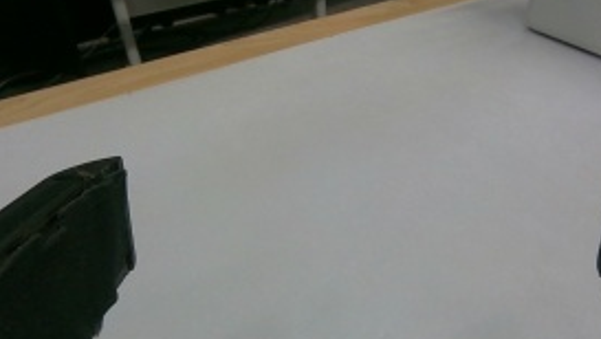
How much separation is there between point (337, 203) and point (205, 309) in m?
0.097

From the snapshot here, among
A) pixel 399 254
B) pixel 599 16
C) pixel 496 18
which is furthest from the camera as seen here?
pixel 496 18

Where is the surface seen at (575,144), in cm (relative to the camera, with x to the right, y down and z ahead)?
(18.5, -1.7, 31.1)

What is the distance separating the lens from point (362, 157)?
314 mm

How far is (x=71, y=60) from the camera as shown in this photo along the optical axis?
5.229 feet

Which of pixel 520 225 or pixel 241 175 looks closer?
pixel 520 225

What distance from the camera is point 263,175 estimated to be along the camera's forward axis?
12.08 inches

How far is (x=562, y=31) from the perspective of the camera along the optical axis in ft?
1.394

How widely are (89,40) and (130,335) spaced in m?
1.870

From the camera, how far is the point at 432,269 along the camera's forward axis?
0.780ft

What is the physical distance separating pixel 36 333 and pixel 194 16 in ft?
7.413

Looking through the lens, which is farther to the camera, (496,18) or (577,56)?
(496,18)

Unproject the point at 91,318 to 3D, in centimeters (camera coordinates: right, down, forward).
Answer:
(-3.3, 2.3, 7.7)

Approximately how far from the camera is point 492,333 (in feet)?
0.683

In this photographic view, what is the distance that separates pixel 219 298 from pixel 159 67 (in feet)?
1.030

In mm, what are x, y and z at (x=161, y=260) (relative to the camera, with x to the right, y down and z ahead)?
(-72, 48, 254)

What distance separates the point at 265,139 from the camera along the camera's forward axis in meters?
0.338

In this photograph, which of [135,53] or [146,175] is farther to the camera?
[135,53]

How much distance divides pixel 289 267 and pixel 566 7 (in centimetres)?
35.2

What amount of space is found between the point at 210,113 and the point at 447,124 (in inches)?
7.00

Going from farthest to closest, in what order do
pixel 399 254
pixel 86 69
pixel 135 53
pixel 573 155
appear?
pixel 86 69
pixel 135 53
pixel 573 155
pixel 399 254

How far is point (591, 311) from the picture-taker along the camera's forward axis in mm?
212

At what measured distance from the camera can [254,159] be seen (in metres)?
0.320
